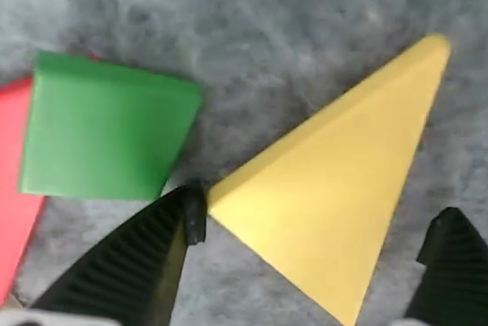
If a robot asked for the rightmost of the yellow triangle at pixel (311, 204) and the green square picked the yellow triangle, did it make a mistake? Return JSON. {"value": "no"}
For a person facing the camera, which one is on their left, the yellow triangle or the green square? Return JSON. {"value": "the yellow triangle"}
